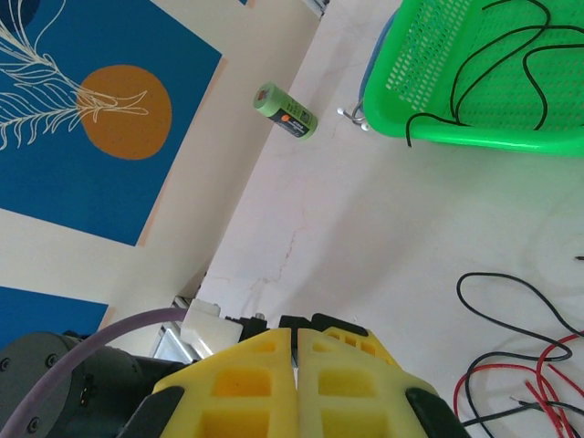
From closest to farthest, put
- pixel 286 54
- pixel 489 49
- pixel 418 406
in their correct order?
pixel 418 406, pixel 489 49, pixel 286 54

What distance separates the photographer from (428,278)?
39.5cm

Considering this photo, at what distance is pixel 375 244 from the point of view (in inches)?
18.07

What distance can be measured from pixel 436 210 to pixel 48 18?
0.619m

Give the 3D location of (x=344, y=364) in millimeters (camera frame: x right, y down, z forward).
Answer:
(11, 29, 72)

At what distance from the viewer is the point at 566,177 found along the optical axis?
33.2 cm

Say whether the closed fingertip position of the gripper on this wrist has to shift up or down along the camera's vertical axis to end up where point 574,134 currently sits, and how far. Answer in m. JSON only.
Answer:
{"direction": "up", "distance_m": 0.094}

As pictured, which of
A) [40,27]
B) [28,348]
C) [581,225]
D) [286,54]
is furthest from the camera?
[286,54]

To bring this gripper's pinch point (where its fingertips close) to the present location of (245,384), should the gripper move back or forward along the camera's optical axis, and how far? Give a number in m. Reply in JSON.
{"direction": "back", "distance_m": 0.021}

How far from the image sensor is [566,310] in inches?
11.82

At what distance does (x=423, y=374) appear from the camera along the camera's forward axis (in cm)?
36.4

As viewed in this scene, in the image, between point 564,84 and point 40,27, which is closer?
point 564,84

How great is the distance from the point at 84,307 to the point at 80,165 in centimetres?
26.5

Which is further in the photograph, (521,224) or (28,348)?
(521,224)

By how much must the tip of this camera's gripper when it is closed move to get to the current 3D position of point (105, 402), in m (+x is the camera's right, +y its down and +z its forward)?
(-0.095, 0.060, 0.087)

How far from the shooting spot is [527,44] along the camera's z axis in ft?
1.294

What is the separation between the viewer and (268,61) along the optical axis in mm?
765

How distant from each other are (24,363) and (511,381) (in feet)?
1.177

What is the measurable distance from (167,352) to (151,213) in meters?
0.284

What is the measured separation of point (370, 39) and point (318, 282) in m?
0.414

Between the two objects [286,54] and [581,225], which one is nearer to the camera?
[581,225]

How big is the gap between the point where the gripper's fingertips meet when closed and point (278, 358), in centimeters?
2.0

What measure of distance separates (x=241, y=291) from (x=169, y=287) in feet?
0.716

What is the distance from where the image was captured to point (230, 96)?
28.83 inches

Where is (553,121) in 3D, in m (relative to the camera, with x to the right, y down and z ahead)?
(0.260, -0.096, 0.351)

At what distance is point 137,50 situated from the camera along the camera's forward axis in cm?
61.3

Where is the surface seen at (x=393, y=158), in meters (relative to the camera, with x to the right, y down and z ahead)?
(0.140, -0.082, 0.484)
